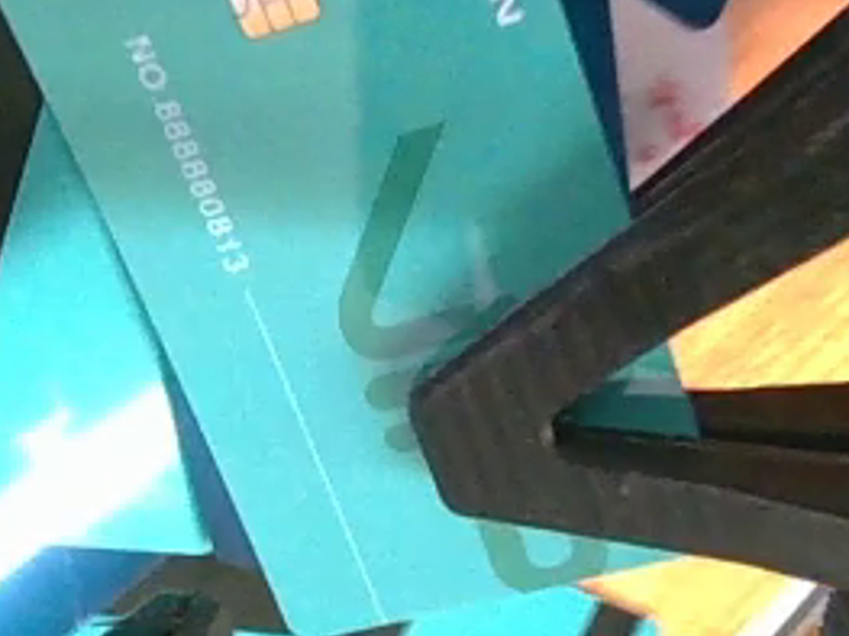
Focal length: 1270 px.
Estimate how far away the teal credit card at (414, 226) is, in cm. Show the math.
True size: about 5.3 cm
Opposite edges: (153, 318), (607, 159)
Size in pixels = sqrt((607 - 153)^2 + (318 - 159)^2) = 481 px
Depth = focal length * true size / size in pixels = 1270 * 5.3 / 481 = 14.0 cm
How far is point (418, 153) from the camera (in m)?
0.13
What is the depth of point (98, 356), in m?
0.14
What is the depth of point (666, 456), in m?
0.13
